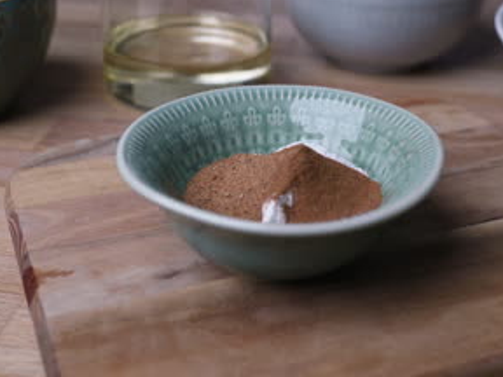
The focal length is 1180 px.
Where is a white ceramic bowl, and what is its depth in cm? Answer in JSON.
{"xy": [381, 20], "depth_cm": 64.8}
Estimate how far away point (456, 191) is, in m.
0.547
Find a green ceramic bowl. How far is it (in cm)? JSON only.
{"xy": [268, 131], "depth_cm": 52.5}
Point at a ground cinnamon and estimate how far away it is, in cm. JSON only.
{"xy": [283, 180], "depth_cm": 46.2}
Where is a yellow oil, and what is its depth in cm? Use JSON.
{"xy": [182, 56], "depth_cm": 62.6}
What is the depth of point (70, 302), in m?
0.460
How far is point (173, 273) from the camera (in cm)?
47.9
